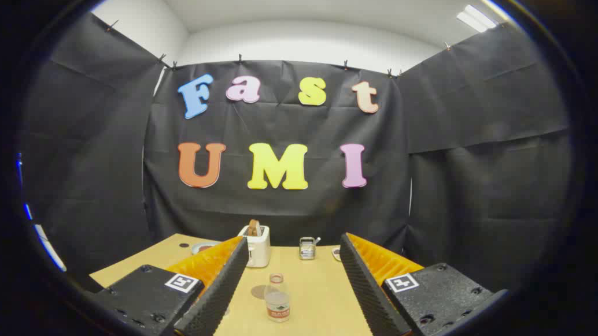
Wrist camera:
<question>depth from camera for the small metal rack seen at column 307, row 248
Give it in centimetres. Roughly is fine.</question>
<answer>Roughly 77 cm.</answer>
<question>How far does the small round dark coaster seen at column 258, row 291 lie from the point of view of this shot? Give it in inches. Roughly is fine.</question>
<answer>Roughly 20 in.</answer>
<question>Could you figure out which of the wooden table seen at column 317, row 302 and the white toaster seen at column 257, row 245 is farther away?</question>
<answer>The white toaster.</answer>
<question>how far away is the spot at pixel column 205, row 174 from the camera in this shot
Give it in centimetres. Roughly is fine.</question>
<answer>Roughly 103 cm.</answer>
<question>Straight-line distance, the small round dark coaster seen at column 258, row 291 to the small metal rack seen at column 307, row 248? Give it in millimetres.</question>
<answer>Roughly 333 mm.</answer>
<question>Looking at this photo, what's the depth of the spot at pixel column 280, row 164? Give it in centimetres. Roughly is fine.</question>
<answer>Roughly 109 cm.</answer>
